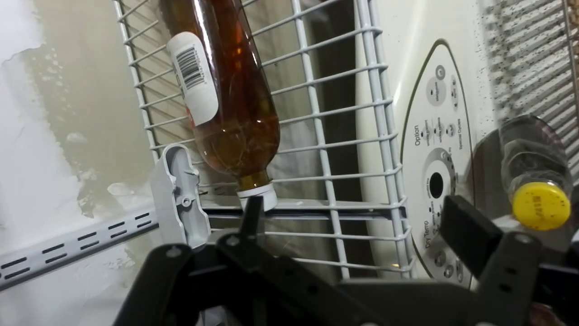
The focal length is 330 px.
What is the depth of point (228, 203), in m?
0.363
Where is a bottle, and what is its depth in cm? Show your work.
Location: (210, 44)
Edges: (188, 112), (268, 88)
Apparent size = sqrt((268 - 188)^2 + (112 - 88)^2) = 84 px
Physical size: about 6.3 cm
Depth = focal length * physical size / apparent size = 330 * 6.3 / 84 = 24.8 cm
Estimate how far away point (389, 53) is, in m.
0.401
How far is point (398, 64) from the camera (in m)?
0.396
